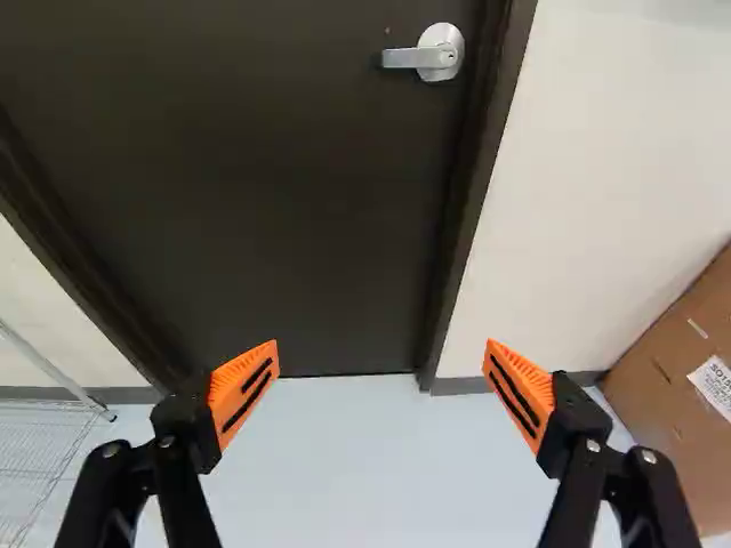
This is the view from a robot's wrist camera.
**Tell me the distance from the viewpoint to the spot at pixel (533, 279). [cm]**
That's 72.0 cm.

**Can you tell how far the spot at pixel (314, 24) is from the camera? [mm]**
Estimated at 435 mm.

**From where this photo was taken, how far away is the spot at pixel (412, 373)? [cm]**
Estimated at 106.7 cm.

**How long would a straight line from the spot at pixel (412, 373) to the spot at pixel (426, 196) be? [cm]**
~70.5 cm

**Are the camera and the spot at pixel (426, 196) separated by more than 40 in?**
No

